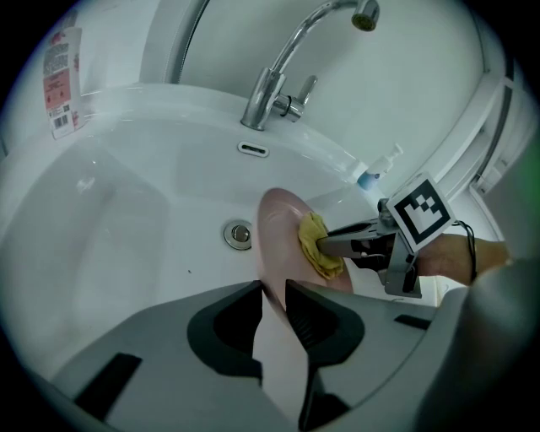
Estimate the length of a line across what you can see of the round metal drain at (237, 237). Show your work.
Physical size ≈ 5.6 cm
Opposite edges: (237, 219), (237, 249)
Size in the image = 249 - 219 = 30 px
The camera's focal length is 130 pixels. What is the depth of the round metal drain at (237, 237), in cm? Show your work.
Depth = focal length · physical size / size in the image = 130 · 5.6 / 30 = 24.3 cm
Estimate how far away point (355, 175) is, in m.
0.408
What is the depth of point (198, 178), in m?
0.205
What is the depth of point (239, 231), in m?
0.230
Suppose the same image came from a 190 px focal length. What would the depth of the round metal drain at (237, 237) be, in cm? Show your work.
Depth = focal length · physical size / size in the image = 190 · 5.6 / 30 = 35.5 cm
